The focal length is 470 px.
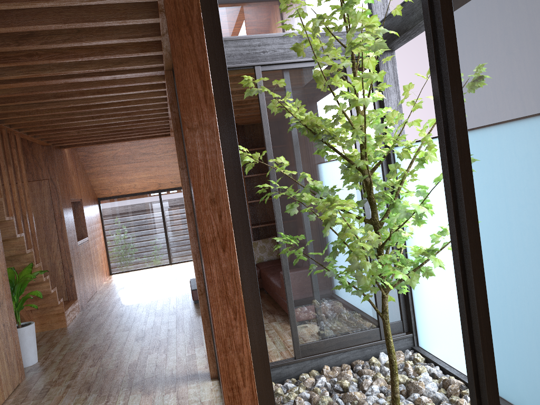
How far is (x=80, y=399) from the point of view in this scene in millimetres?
3457

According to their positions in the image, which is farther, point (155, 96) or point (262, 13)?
point (155, 96)

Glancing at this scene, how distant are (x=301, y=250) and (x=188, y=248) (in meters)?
7.22

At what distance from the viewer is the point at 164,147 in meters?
8.39

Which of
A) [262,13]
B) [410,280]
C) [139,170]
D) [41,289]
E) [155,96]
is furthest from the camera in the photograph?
[139,170]

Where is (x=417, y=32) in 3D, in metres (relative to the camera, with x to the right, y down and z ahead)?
(0.99, -1.22, 3.29)

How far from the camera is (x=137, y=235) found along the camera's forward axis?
948 cm

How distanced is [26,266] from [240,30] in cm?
328

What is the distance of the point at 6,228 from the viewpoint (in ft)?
14.4

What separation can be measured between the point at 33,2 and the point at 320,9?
2.23 meters

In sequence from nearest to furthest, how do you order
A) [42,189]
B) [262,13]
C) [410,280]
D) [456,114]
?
1. [456,114]
2. [410,280]
3. [262,13]
4. [42,189]

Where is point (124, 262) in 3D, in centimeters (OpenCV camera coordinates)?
(-309, 116, 943)

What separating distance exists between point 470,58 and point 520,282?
802 millimetres

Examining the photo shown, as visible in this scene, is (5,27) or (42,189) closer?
(5,27)

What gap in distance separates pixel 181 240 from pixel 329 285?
21.1 ft

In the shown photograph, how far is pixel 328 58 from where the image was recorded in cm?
239

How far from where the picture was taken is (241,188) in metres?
1.46

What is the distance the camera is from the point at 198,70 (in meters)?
1.37

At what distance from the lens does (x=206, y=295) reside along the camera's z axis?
3.41 metres

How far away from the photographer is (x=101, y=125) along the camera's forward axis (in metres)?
5.41

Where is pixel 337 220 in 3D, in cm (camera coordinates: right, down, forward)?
(27, 7, 211)

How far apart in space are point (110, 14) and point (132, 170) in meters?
6.71

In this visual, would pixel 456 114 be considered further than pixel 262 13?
No
